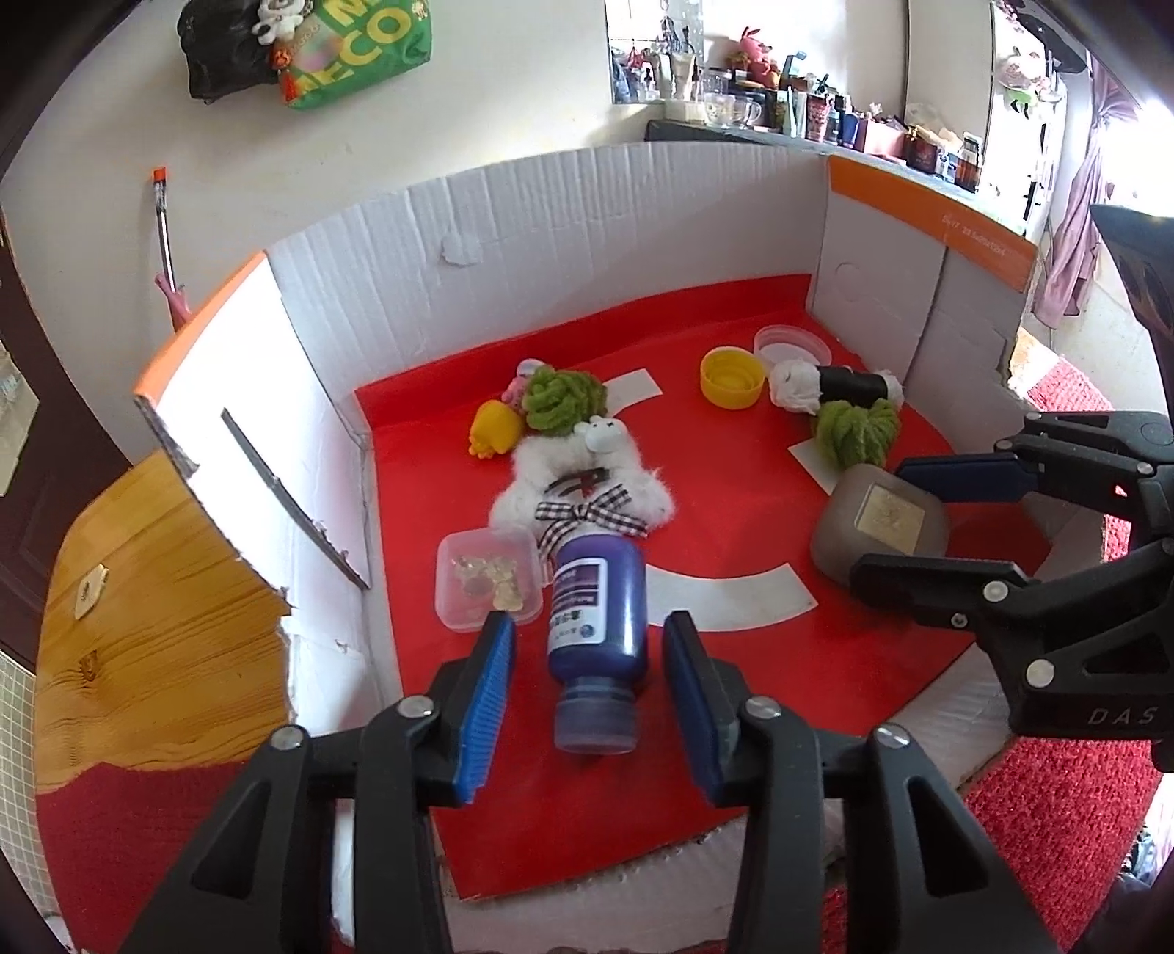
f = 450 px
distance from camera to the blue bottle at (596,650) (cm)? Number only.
10.4
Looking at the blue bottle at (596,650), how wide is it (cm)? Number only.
2.5
